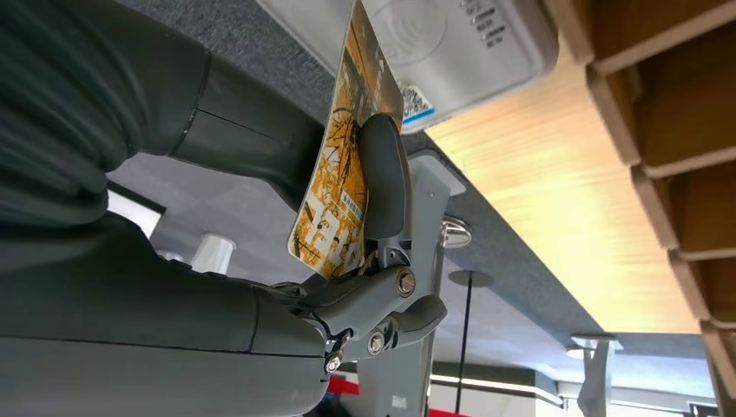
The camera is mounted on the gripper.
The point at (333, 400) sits 1.22m from the camera.
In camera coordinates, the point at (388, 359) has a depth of 1.20m.
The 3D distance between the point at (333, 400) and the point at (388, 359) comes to 0.23m.
